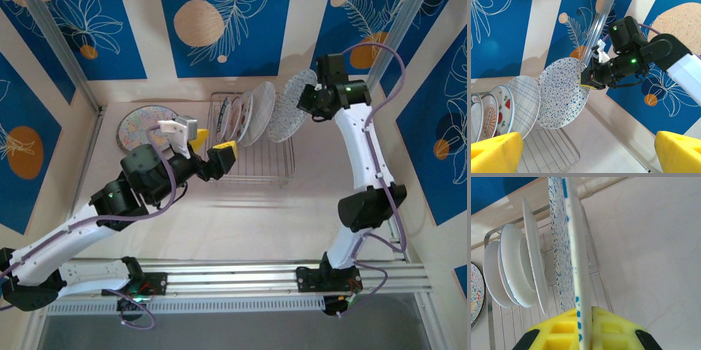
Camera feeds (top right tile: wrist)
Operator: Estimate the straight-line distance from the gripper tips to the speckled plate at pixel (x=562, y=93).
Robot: Looks like 0.384 m.
